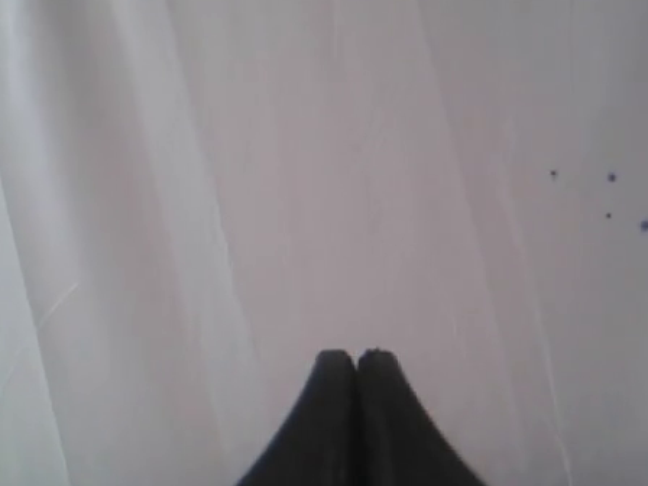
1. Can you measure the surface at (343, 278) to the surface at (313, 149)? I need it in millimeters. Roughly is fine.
Around 125 millimetres, point to point.
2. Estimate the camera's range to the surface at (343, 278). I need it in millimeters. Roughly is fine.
Close to 672 millimetres.
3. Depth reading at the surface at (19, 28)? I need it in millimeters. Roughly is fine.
The surface at (19, 28) sits about 635 millimetres away.
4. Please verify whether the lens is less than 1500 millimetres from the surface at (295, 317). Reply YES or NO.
YES
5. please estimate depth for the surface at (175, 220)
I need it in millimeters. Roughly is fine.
It's about 668 millimetres away.
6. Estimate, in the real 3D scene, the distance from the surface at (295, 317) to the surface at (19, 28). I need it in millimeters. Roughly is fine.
About 359 millimetres, straight-line.
